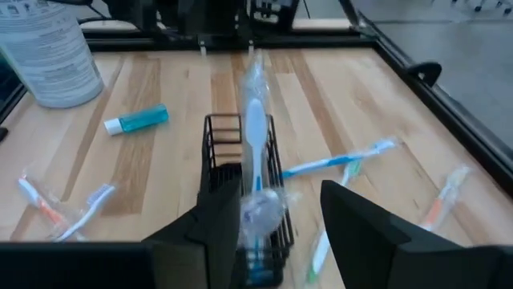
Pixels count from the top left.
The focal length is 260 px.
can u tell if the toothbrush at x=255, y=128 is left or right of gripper Going by the photo, left.
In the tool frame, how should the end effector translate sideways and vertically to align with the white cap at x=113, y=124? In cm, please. To center the white cap at x=113, y=124 on the tool axis, the gripper moves 22.3cm to the left and 5.1cm down.
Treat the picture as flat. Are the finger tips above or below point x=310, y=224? The finger tips appear above point x=310, y=224 in the picture.
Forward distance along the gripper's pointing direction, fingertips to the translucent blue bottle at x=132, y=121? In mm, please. Still 282mm.
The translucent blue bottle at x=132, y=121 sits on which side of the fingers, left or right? Left, that's it.
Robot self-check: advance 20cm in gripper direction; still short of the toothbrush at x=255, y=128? No.
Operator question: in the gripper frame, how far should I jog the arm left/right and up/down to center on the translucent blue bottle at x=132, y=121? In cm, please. The gripper should go 19.8cm to the left and 4.8cm down.
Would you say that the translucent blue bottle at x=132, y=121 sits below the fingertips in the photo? No.
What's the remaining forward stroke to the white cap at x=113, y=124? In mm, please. That'd be 273mm.
